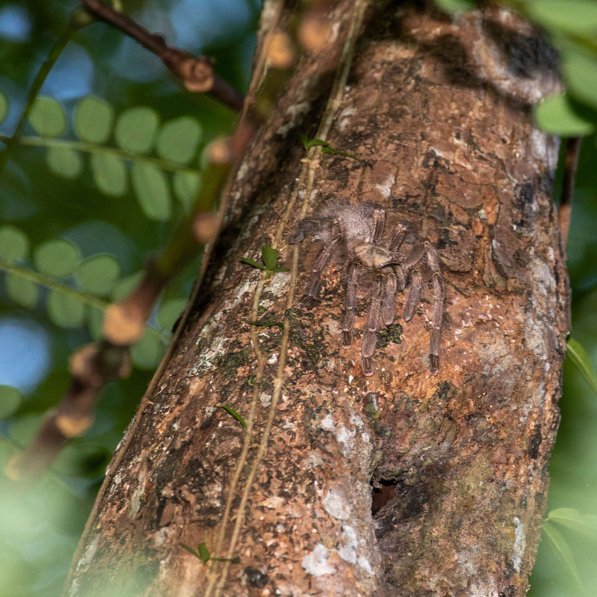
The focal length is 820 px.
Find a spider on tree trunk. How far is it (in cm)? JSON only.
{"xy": [379, 261], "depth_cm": 48.6}
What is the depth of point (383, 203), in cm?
51.0
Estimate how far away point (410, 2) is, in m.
0.610
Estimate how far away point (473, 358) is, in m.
0.490
